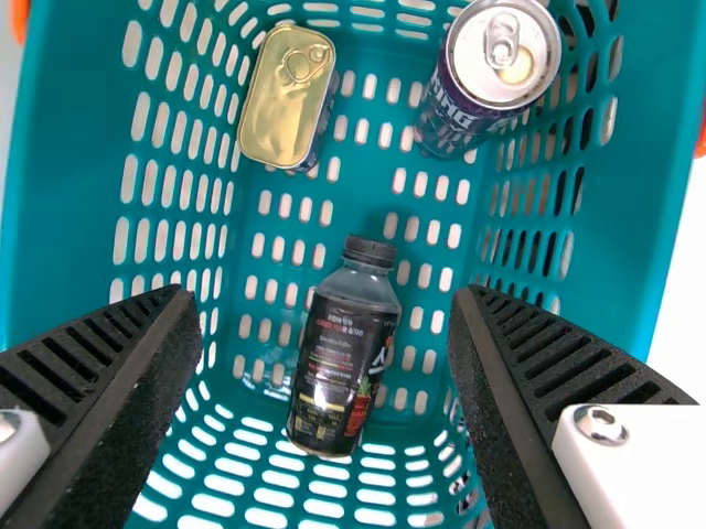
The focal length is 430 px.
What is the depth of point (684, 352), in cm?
22.3
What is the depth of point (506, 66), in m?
0.20
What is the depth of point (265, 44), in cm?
31.0
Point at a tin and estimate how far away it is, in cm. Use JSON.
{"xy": [289, 98], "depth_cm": 31.1}
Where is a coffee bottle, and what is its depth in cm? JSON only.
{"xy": [340, 369], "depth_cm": 30.3}
